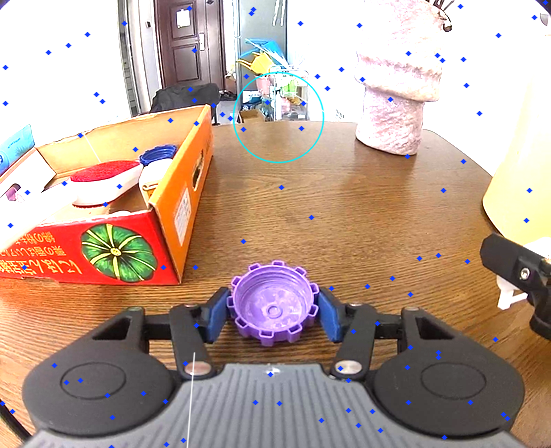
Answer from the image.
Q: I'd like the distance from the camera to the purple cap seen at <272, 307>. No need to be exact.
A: 15 cm or so.
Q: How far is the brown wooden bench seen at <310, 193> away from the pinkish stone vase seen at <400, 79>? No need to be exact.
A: Close to 20 cm.
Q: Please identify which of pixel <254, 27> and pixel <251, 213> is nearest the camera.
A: Pixel <251, 213> is the nearer one.
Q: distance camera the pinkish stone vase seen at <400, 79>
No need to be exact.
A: I'd estimate 26 cm.
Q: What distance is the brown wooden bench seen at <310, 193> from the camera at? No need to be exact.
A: It's about 26 cm away.
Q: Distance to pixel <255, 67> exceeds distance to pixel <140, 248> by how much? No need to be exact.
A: 193 cm.
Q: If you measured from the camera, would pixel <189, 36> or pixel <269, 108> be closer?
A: It looks like pixel <269, 108> is nearer.
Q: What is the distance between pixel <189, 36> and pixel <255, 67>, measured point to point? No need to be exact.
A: I get 233 cm.
